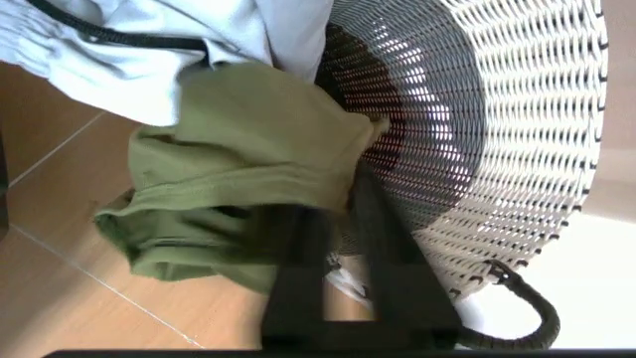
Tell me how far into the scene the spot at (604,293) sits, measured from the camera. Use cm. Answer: 65.8 cm
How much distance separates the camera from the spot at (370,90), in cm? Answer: 60.9 cm
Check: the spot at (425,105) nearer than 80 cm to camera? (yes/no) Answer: yes
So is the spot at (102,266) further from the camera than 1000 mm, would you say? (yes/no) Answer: no
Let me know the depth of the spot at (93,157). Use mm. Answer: 507 mm
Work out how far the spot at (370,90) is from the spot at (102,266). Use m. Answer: 0.554 m
